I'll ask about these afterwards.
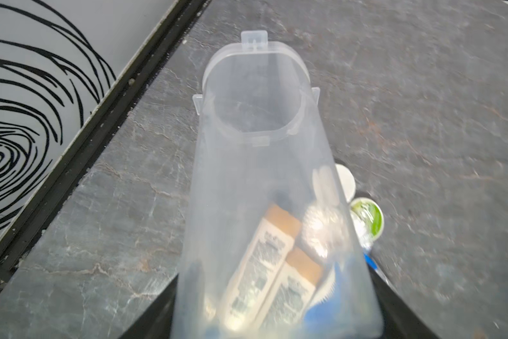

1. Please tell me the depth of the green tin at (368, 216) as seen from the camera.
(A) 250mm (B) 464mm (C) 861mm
(A) 250mm
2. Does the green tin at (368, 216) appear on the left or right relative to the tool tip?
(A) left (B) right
(B) right
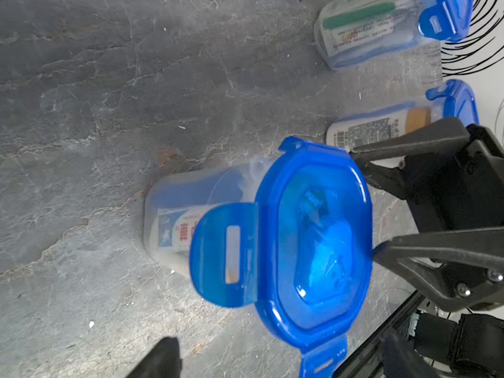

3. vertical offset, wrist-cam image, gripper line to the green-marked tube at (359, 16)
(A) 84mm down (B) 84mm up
(B) 84mm up
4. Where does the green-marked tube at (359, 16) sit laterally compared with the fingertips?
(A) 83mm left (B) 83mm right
(B) 83mm right
